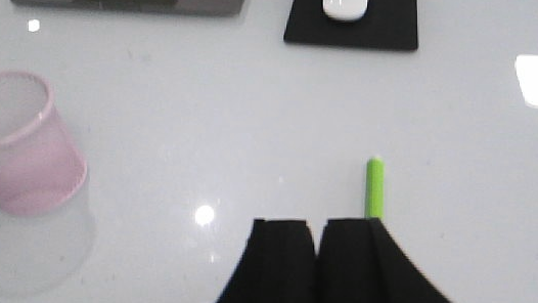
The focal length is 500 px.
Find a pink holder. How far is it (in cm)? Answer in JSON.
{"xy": [36, 168], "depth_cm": 41.0}
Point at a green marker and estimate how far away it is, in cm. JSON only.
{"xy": [374, 207], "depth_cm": 43.6}
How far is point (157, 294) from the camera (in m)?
0.40
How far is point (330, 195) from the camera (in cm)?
45.5
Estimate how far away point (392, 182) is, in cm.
46.3
